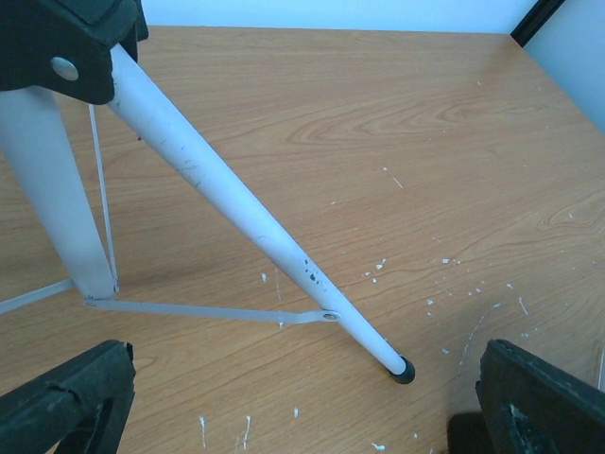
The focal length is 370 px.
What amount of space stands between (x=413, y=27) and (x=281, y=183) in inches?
17.83

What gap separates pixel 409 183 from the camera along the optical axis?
0.43m

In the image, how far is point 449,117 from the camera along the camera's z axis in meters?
0.53

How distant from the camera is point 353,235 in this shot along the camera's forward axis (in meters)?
0.37

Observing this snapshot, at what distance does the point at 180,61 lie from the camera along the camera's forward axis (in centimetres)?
42.1

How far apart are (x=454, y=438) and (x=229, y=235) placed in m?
0.25

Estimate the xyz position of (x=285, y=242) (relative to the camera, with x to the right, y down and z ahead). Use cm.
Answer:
(-0.5, 0.6, 14.8)

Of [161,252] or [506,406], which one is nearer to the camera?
[506,406]

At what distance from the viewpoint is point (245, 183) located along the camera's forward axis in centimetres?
36.3

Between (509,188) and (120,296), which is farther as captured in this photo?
(509,188)

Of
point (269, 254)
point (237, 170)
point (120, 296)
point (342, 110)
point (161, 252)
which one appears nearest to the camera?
point (269, 254)

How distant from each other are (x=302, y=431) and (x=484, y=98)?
55.8cm

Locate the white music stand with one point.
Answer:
[227,189]

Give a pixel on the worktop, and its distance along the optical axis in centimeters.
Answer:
[425,123], 50.3 centimeters

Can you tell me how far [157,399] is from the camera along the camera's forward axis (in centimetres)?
25.1

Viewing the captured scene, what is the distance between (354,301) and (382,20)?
0.49 meters

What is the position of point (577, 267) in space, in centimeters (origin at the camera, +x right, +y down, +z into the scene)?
(33.9, 4.8, 44.7)

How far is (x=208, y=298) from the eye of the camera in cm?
29.6

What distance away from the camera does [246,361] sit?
0.920 feet
